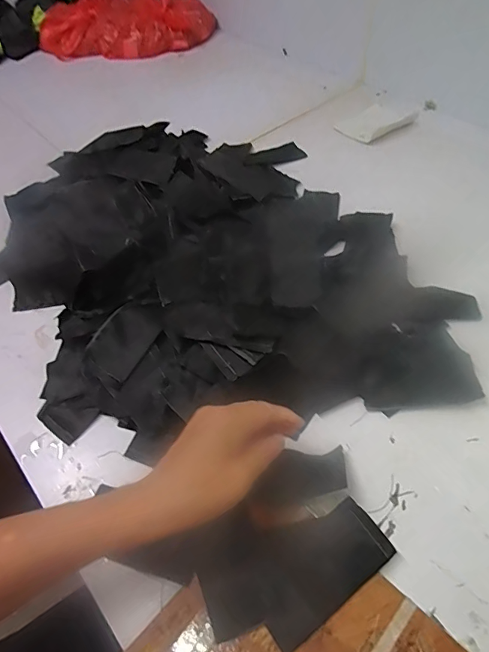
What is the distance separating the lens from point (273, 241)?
469 mm

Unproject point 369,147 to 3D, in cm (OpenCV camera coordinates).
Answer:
(21.4, -30.5, 74.2)

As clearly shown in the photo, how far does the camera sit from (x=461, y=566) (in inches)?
13.98

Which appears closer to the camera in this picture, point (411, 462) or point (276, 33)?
point (411, 462)

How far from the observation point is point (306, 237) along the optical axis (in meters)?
0.486

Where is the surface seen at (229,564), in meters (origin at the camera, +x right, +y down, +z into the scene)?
(-0.012, 0.196, 0.354)

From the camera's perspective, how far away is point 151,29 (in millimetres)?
1025

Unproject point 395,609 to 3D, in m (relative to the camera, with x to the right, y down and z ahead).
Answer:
(0.115, 0.216, 0.328)

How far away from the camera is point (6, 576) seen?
10.36 inches

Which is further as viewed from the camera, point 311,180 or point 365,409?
point 311,180

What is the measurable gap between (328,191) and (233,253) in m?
0.279

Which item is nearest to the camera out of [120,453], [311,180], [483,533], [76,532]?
[76,532]

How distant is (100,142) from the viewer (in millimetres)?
679

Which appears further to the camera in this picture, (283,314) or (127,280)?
(127,280)

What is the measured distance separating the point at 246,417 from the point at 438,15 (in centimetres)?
83.9

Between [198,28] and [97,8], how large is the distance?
0.814 ft

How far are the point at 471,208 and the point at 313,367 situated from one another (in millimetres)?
395

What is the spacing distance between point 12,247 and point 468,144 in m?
0.753

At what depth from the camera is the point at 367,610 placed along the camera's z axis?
329 millimetres

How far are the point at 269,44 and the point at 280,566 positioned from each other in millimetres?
1099

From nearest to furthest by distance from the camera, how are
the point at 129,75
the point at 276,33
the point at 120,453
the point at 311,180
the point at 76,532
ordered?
the point at 76,532 < the point at 120,453 < the point at 311,180 < the point at 276,33 < the point at 129,75

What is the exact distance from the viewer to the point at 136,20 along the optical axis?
101.9 cm

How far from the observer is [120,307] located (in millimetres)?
474
